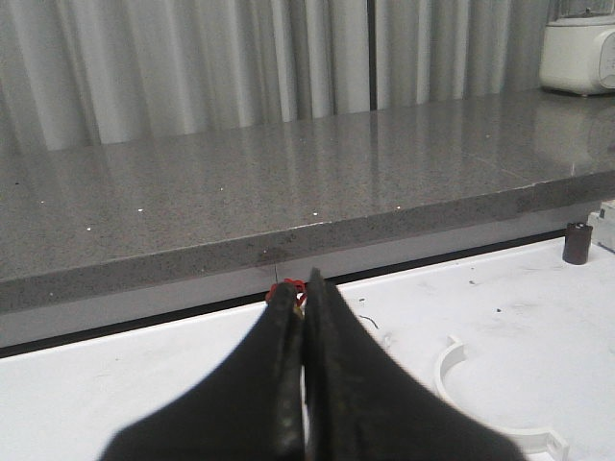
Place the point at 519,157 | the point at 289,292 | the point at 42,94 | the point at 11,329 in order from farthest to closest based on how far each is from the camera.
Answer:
the point at 42,94 > the point at 519,157 > the point at 11,329 > the point at 289,292

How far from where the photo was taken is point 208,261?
1.883 ft

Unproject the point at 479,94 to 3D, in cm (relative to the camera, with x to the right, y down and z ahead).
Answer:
(47.8, -32.0, 132.1)

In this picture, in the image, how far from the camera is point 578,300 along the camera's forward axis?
564 mm

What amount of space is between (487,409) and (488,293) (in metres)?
0.194

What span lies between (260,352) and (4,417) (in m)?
0.504

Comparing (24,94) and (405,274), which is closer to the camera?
(405,274)

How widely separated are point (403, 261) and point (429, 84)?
0.734 metres

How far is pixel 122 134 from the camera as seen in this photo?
1080 mm

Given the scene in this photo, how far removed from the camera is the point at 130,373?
50.5 cm

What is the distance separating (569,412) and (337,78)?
3.037ft

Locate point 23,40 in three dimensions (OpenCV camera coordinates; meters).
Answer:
(-0.577, -0.341, 0.961)

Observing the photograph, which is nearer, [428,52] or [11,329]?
[11,329]

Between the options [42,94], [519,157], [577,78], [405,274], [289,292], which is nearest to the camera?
[289,292]

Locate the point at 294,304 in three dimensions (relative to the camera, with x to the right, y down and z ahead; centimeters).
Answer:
(-0.3, 2.3, 11.4)

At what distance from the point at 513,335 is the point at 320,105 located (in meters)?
0.789

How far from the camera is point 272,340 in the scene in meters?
0.089

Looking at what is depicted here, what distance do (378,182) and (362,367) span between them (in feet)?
2.121

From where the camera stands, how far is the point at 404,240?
646 millimetres

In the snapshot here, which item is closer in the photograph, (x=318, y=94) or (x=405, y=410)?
(x=405, y=410)

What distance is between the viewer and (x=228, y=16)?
40.44 inches

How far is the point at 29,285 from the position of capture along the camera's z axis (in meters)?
0.528

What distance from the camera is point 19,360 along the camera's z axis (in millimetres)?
539
